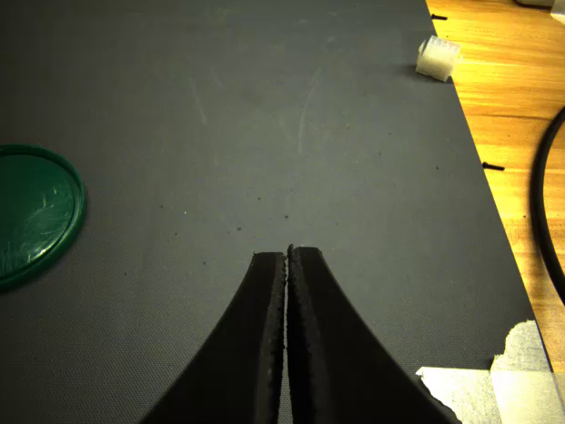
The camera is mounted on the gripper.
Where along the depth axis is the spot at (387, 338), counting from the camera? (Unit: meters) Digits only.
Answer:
0.291
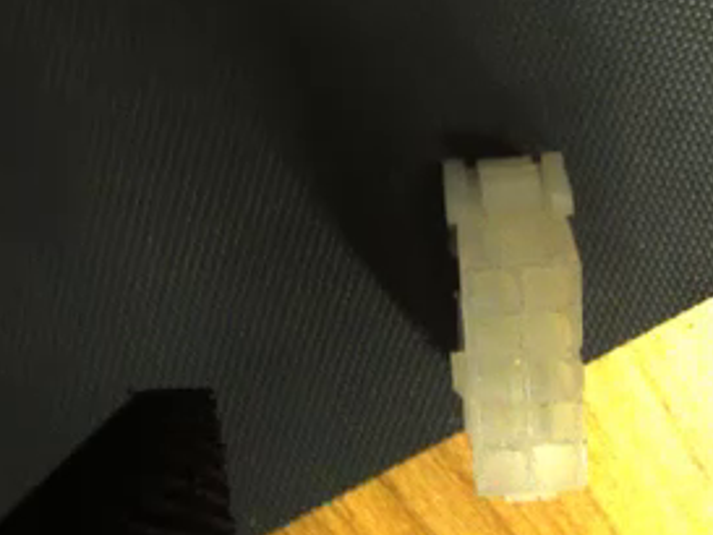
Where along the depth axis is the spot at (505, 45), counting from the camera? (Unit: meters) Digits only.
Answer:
0.141
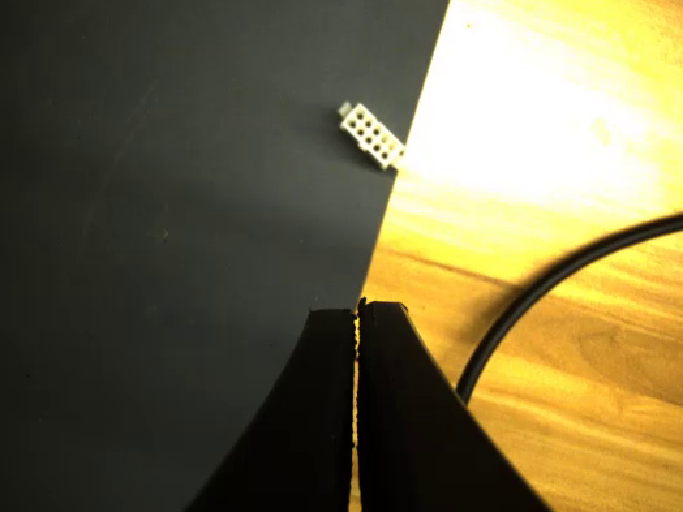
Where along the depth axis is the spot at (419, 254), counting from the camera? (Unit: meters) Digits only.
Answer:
0.280
